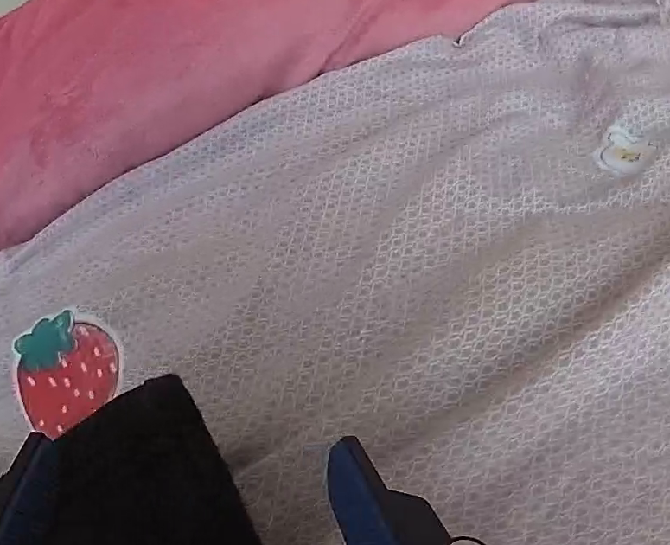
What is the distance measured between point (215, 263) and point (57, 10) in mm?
213

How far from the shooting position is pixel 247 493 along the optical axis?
0.531 ft

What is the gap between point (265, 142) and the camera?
0.918 feet

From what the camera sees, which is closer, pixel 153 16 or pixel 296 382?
pixel 296 382

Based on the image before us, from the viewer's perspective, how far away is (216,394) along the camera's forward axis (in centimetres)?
19.1

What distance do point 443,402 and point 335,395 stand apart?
3.7 cm

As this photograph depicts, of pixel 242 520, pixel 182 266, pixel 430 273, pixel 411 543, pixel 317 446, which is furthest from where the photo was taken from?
pixel 182 266

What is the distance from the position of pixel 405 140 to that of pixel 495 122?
0.050 m

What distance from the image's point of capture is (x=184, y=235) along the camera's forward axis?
0.253 meters

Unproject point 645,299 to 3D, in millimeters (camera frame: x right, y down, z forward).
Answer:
(116, 7, 172)

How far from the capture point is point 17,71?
10.51 inches

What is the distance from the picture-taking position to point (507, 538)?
0.135 m

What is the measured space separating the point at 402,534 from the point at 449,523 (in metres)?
0.069

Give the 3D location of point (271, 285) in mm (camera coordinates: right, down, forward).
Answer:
(-26, 6, 219)

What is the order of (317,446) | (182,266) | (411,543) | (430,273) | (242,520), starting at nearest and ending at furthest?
(411,543), (242,520), (317,446), (430,273), (182,266)

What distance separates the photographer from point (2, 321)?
0.247 m

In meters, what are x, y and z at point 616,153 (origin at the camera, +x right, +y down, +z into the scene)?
(0.138, -0.057, 0.224)

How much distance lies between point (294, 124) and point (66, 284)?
15.0 centimetres

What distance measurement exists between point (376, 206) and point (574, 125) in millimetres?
117

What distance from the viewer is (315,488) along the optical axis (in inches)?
6.23

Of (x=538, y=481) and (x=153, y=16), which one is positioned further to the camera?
(x=153, y=16)

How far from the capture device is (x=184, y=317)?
221 mm

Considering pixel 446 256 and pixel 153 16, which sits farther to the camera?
pixel 153 16
